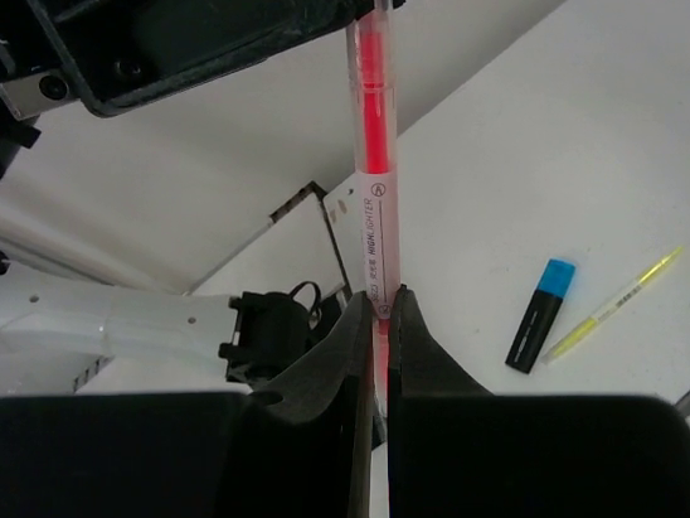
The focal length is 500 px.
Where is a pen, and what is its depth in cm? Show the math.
Position in the image: (608, 309)
Edges: (544, 362), (681, 247)
Apparent size = √((681 − 544)² + (362 − 247)²) = 179 px
Physical size ≈ 14.7 cm
Distance from the camera = focal length × physical size / apparent size = 500 × 14.7 / 179 = 41.1 cm
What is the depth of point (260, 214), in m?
0.77
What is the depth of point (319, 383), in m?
0.08
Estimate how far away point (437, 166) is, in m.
0.62
